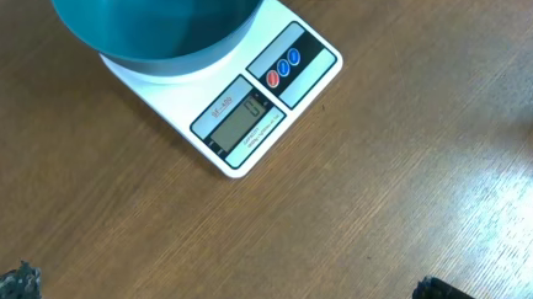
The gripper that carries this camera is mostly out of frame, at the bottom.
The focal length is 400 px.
If the end effector travels 19 cm straight along where it's pointed, does it stop short of the white scale at 233,103?
=> Yes.
